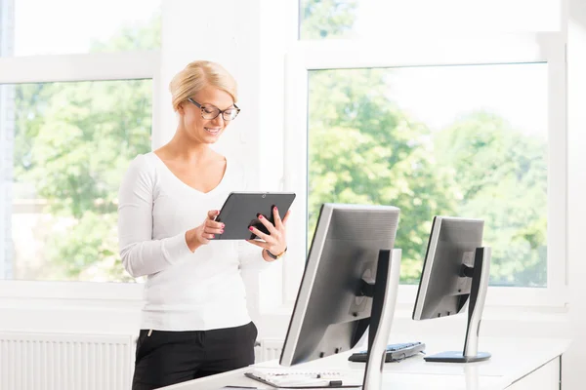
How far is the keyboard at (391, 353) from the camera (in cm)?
254.5
